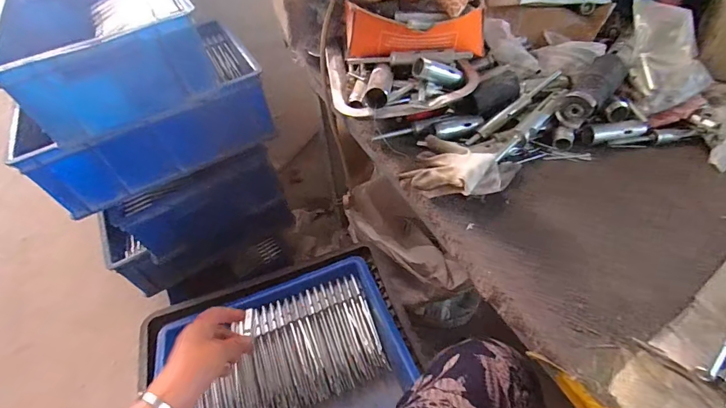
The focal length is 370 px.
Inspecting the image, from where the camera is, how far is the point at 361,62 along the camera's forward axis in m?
0.52

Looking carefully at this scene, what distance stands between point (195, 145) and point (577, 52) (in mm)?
626

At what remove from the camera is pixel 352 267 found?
63.4 centimetres

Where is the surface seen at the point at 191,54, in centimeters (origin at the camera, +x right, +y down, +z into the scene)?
(-26.1, -22.8, 56.8)

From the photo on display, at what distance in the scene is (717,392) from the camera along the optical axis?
278 millimetres

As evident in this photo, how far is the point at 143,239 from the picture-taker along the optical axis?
2.367 feet

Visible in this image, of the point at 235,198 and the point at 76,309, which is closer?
the point at 235,198

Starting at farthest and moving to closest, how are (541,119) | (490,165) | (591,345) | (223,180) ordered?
(223,180) → (541,119) → (490,165) → (591,345)

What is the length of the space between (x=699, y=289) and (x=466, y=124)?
0.29m

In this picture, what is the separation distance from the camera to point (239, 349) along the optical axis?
46.7 cm

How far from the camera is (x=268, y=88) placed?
3.962ft

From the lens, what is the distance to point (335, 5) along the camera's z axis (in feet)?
1.78

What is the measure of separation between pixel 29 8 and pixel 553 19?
873 millimetres

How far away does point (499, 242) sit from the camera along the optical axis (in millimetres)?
375

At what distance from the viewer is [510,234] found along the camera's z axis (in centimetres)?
38.1

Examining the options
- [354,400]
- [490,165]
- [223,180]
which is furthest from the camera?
[223,180]

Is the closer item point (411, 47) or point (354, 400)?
point (411, 47)

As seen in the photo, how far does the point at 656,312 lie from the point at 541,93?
296 millimetres

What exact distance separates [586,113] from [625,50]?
131 millimetres

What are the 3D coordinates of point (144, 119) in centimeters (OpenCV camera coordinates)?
(-35.0, -13.4, 59.5)

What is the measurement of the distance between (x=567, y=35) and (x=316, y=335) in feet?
1.88

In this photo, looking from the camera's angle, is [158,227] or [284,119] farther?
[284,119]

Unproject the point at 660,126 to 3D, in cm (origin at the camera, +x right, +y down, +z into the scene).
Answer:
(37.0, -9.6, 46.3)
